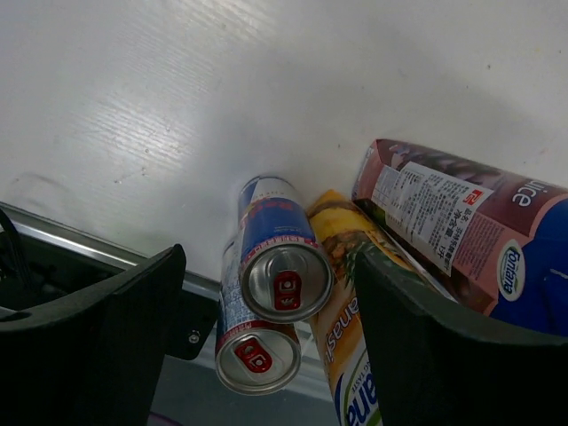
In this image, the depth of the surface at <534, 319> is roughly 133 mm.
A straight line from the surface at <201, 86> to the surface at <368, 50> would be 135 mm long.
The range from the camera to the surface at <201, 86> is 269 mm.
